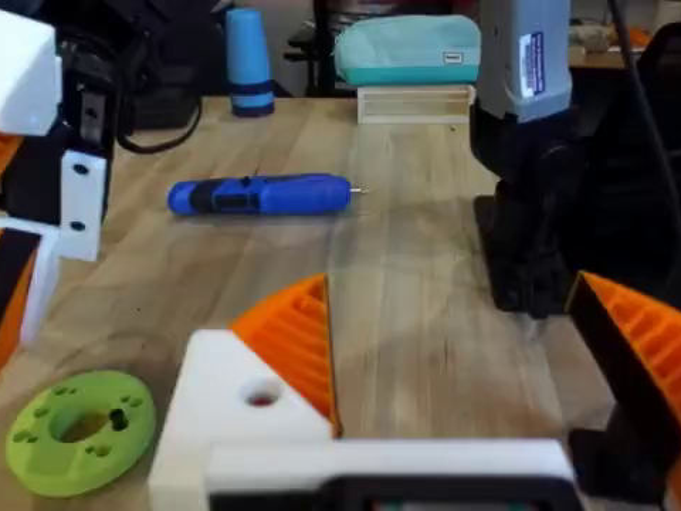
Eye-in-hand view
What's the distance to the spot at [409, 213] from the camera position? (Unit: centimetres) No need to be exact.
59 centimetres.
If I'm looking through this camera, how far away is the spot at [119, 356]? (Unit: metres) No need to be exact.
0.40 metres.
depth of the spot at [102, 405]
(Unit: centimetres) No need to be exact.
35 centimetres.
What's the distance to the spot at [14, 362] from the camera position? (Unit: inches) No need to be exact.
16 inches.
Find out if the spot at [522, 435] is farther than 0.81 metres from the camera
Nope.
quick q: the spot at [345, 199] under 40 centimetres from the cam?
Nope.
